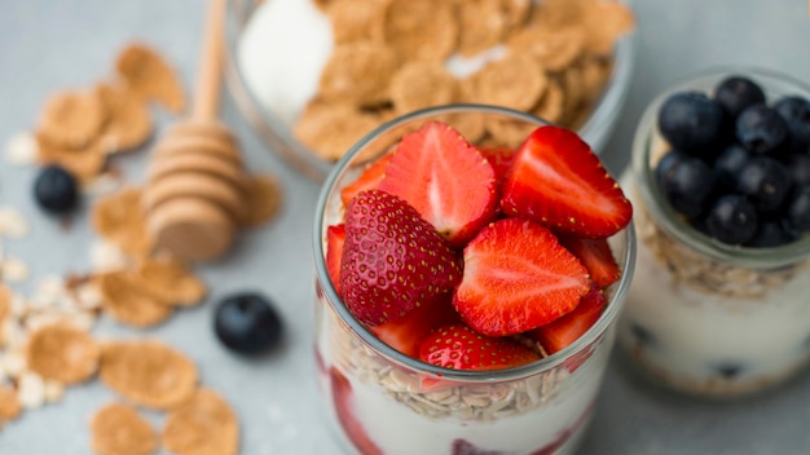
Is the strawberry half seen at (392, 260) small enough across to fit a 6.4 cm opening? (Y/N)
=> Y
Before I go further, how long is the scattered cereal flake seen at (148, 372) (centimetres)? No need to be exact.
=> roughly 3 cm
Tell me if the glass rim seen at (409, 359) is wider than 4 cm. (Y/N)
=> Y
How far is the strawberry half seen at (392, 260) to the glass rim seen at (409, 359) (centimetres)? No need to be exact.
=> roughly 2 cm
